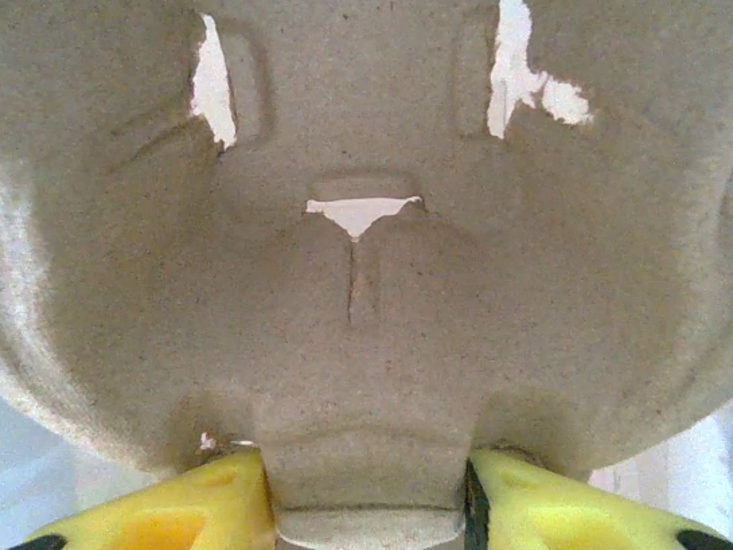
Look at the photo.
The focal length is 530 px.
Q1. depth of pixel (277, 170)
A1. 8.8 centimeters

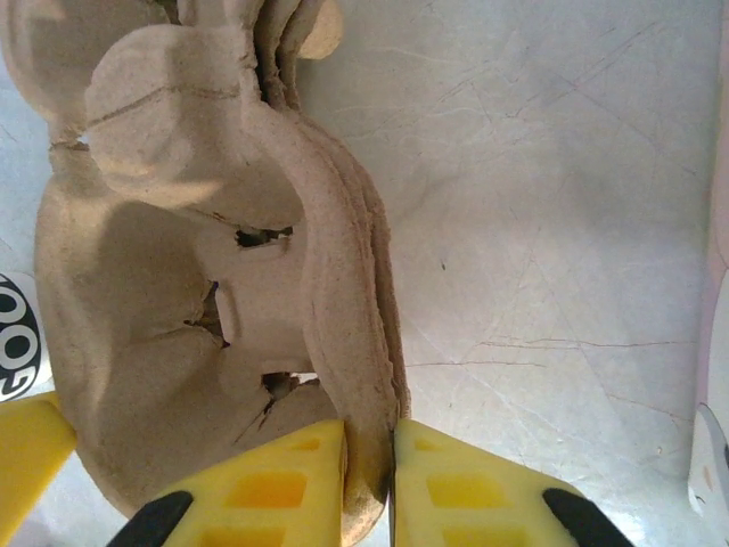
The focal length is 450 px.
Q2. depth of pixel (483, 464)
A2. 7.1 centimeters

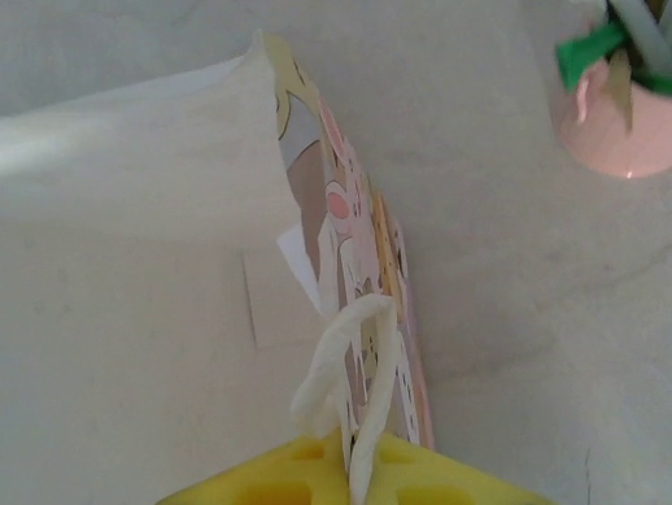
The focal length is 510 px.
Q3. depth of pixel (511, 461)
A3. 31.4 centimeters

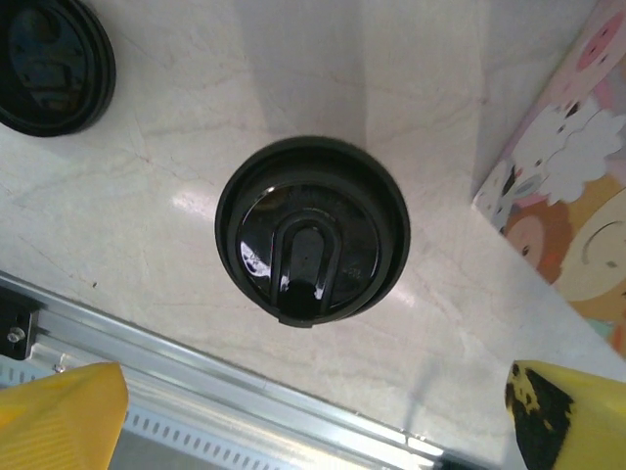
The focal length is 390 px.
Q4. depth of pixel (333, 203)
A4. 15.4 centimeters

